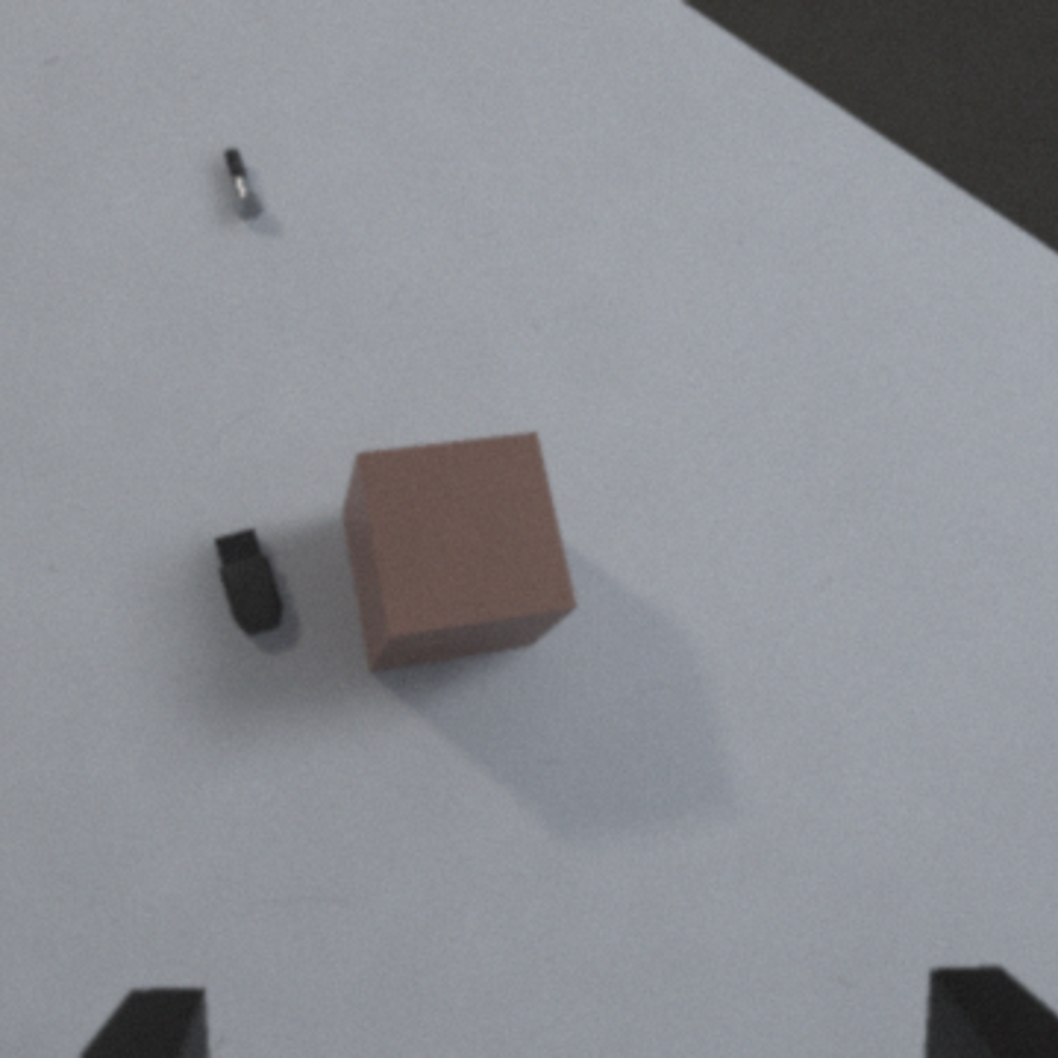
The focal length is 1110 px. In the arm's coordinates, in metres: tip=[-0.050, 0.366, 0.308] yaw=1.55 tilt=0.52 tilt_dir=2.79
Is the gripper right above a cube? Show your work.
Cube: at (454, 551)
Where the gripper would land: (345, 932)
Gap right in the image: about 0.026 m
Gap up in the image: about 0.107 m
Image right, in the arm's axes = (cos(yaw), sin(yaw)) = (cos(1.55), sin(1.55)) = (0.021, 1.000)
Image up, in the arm's axes = (-sin(yaw), cos(yaw)) = (-1.000, 0.021)
Move = gap right * image right + gap up * image up = 0.026 * (0.021, 1.000) + 0.107 * (-1.000, 0.021) = (-0.106, 0.028) m
New position = tip + move = (-0.050, 0.366) + (-0.106, 0.028) = (-0.156, 0.394) m
Length of the move = sqrt((-0.106)^2 + 0.028^2) = 0.110 m
Lined up (within 0.02 m)? 0.110 >= 0.02, so no
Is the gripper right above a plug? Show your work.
Plug: at (248, 583)
Where the gripper would land: (345, 932)
Gap right in the image: about -0.033 m
Gap up in the image: about 0.108 m
Image right, in the arm's axes = (cos(yaw), sin(yaw)) = (cos(1.55), sin(1.55)) = (0.021, 1.000)
Image up, in the arm's axes = (-sin(yaw), cos(yaw)) = (-1.000, 0.021)
Move = gap right * image right + gap up * image up = -0.033 * (0.021, 1.000) + 0.108 * (-1.000, 0.021) = (-0.109, -0.031) m
New position = tip + move = (-0.050, 0.366) + (-0.109, -0.031) = (-0.159, 0.335) m
Length of the move = sqrt((-0.109)^2 + (-0.031)^2) = 0.113 m
Lined up (within 0.02 m)? 0.113 >= 0.02, so no
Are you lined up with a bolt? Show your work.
Bolt: at (242, 186)
Where the gripper would land: (345, 932)
Gap right in the image: about -0.041 m
Gap up in the image: about 0.257 m
Image right, in the arm's axes = (cos(yaw), sin(yaw)) = (cos(1.55), sin(1.55)) = (0.021, 1.000)
Image up, in the arm's axes = (-sin(yaw), cos(yaw)) = (-1.000, 0.021)
Move = gap right * image right + gap up * image up = -0.041 * (0.021, 1.000) + 0.257 * (-1.000, 0.021) = (-0.258, -0.036) m
New position = tip + move = (-0.050, 0.366) + (-0.258, -0.036) = (-0.308, 0.330) m
Length of the move = sqrt((-0.258)^2 + (-0.036)^2) = 0.260 m
Lined up (within 0.02 m)? 0.260 >= 0.02, so no
